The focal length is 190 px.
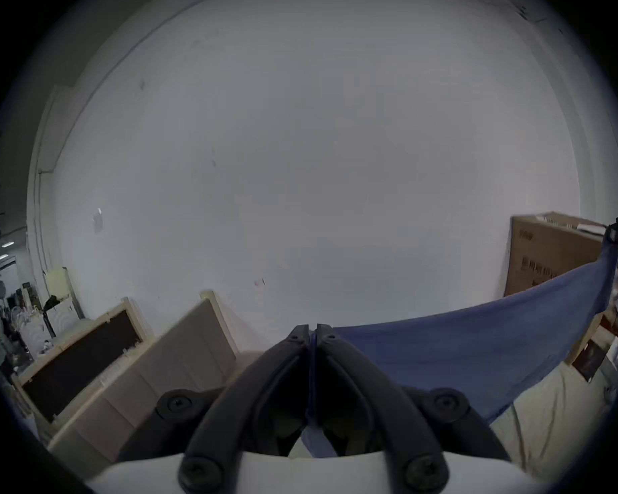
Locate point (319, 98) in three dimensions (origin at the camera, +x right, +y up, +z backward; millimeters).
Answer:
(38, 563, -581)

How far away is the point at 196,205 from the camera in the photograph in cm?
73.4

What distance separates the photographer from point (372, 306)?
2.426ft

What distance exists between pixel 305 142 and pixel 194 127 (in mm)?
540

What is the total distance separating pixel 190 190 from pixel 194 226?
0.535ft

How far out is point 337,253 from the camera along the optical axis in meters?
0.71

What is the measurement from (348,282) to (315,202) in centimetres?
33.2

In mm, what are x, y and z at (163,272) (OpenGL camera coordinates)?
(-791, -138, -839)

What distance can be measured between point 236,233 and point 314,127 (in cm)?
51.5

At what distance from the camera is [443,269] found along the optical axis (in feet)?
2.19

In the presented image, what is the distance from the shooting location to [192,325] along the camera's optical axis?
0.63 metres

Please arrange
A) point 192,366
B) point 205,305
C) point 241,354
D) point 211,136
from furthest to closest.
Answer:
point 241,354, point 205,305, point 211,136, point 192,366

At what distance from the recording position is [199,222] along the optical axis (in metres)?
0.75

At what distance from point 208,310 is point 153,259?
470 millimetres

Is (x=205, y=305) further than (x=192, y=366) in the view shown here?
Yes

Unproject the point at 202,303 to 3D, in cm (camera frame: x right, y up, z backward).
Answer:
(-47.5, -24.9, -74.1)

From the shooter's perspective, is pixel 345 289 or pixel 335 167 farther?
pixel 345 289

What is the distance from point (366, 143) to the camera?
0.60 m

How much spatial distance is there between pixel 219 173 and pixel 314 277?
1.898ft

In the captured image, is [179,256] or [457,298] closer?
[457,298]

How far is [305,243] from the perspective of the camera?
2.342ft

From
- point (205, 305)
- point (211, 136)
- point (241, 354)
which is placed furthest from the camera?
point (241, 354)

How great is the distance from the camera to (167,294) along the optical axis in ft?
2.85
